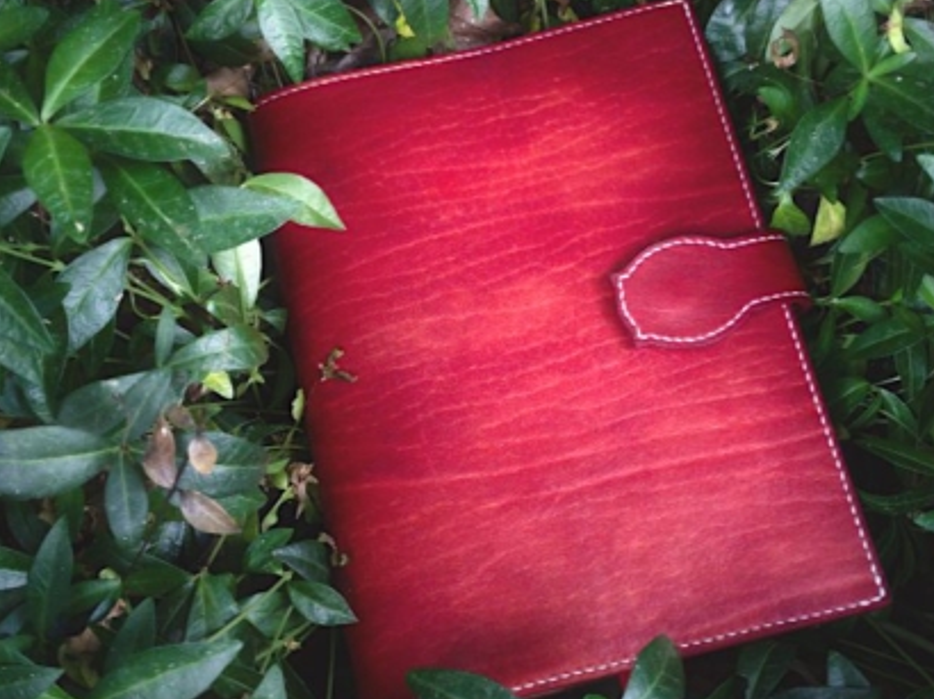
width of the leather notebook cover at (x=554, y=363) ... 18.5 centimetres.
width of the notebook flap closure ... 3.8 centimetres.
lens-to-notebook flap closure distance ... 75.1 centimetres.
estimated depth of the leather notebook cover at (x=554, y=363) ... 74.8 centimetres.
